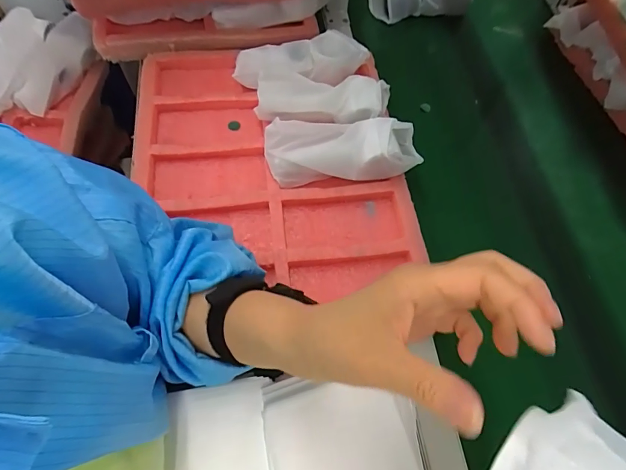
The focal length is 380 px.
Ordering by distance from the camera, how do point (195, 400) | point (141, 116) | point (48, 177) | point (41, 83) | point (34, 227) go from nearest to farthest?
point (34, 227), point (48, 177), point (195, 400), point (141, 116), point (41, 83)

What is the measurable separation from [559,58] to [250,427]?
30.06 inches

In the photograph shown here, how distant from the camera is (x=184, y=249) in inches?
12.76

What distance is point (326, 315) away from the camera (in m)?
0.227

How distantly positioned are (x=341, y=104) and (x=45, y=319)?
0.392 meters

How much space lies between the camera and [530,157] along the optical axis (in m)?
0.705

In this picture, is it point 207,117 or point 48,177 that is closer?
point 48,177

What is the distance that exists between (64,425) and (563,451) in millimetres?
225

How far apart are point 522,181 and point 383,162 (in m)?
0.409

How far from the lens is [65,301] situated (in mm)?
208

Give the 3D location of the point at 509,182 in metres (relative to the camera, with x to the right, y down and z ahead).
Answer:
(0.385, -0.102, 0.734)

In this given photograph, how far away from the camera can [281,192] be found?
473 millimetres

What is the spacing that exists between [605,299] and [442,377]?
22.83 inches

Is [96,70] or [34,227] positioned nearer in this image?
[34,227]

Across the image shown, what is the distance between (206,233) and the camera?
1.109 feet

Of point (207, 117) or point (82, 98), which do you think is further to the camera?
point (82, 98)

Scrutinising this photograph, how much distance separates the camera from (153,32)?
0.593 m

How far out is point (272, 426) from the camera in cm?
35.1

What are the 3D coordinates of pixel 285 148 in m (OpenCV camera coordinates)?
(-0.032, -0.104, 0.464)

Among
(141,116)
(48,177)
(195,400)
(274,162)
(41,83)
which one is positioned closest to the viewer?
(48,177)

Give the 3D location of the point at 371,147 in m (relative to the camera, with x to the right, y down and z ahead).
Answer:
(0.069, -0.102, 0.446)

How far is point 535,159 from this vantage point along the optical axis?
697 mm

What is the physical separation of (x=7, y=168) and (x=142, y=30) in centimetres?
48.1
